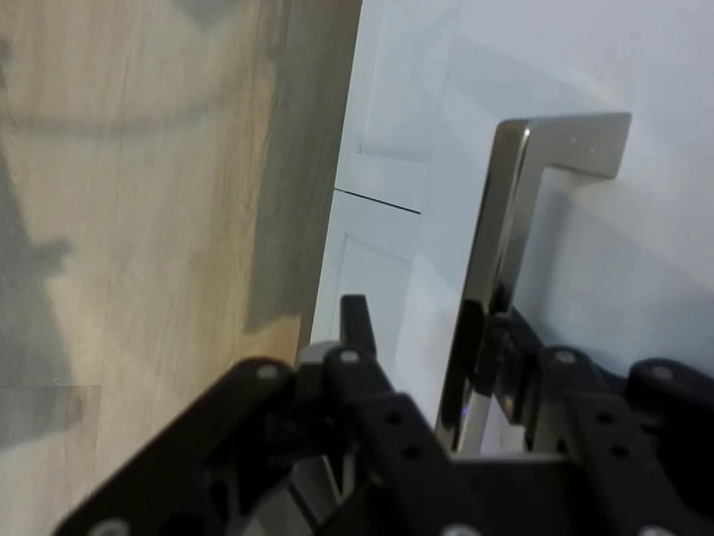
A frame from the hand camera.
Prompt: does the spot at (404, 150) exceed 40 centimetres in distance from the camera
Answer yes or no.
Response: yes

